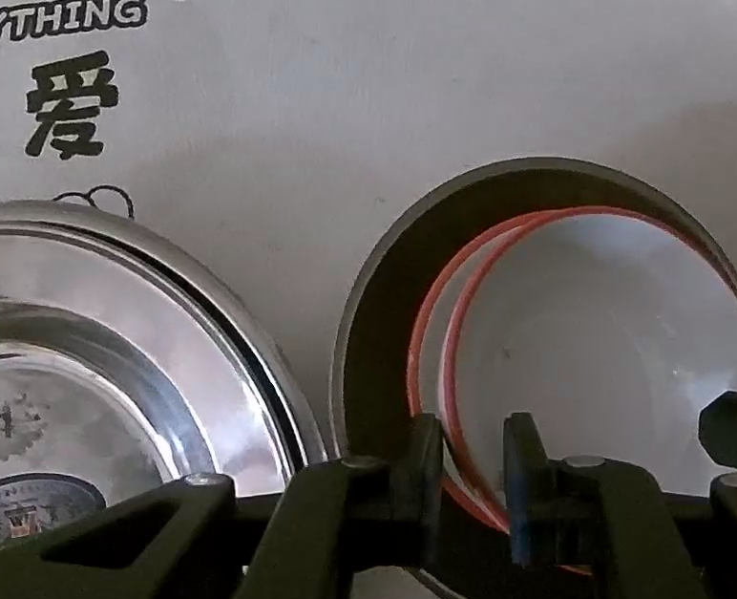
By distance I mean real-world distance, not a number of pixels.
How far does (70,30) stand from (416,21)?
0.13 m

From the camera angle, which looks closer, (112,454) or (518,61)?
(112,454)

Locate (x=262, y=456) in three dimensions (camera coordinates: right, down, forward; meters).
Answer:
(-0.029, 0.042, 0.189)

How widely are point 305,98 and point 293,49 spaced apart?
0.02 m

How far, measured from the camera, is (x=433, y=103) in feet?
0.81

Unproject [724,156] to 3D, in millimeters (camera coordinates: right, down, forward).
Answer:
(147, -59, 267)

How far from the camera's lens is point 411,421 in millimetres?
153

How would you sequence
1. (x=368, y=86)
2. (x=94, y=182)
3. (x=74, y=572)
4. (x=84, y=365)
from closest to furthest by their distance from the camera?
(x=74, y=572)
(x=84, y=365)
(x=94, y=182)
(x=368, y=86)

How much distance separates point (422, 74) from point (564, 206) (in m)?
0.09

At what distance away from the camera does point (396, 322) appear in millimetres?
174

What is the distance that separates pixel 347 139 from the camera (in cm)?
23.9

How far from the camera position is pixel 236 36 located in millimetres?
239

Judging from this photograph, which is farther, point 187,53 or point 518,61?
point 518,61

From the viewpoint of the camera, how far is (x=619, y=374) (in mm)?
183

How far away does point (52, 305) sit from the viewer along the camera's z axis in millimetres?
191

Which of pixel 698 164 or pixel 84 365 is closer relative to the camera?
pixel 84 365

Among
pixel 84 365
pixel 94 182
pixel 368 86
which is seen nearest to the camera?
pixel 84 365

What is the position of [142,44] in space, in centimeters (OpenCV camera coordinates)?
(-8.2, -8.8, 23.2)

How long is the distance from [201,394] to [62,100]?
114 millimetres

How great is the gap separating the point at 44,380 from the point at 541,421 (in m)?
0.14

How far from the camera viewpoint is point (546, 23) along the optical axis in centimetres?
26.3

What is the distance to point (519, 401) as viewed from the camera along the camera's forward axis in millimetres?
177

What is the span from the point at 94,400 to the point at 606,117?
0.21 meters
